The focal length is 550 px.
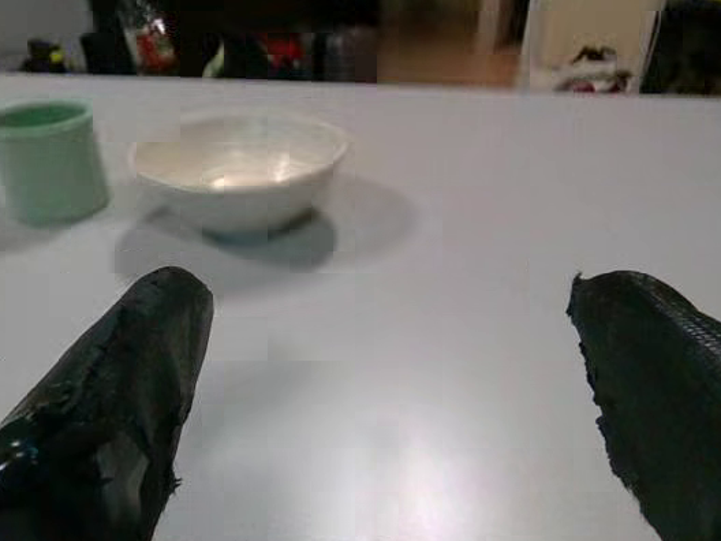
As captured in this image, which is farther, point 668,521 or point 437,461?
point 437,461

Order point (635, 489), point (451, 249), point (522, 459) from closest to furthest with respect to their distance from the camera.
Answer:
point (635, 489)
point (522, 459)
point (451, 249)

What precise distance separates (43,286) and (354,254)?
0.687 feet

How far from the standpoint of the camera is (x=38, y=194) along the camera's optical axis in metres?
0.404

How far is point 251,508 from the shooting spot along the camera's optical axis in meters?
0.233

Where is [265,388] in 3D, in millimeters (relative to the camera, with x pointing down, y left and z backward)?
(61, 49, -288)

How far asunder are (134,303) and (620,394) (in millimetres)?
75

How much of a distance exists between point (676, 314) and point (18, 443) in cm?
8.5

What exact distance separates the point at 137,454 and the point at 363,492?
0.185 metres

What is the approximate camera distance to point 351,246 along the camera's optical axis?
0.399 m

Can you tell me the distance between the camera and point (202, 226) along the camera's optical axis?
380 millimetres

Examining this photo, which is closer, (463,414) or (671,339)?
(671,339)

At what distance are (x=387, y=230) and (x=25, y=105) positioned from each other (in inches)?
11.99

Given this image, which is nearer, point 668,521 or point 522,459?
point 668,521

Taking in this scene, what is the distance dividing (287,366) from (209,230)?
13.3 cm

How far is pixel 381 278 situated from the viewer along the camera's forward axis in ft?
1.205

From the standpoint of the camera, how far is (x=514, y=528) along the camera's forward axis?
0.223 metres

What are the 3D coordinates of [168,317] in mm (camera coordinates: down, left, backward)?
(7, 29, -82)

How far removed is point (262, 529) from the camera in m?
0.225

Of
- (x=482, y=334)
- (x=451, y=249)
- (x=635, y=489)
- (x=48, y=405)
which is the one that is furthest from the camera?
(x=451, y=249)

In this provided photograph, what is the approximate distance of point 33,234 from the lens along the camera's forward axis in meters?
0.419

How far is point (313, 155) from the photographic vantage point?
0.429 meters

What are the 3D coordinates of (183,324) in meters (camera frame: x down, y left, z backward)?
(0.008, 0.028, -0.088)
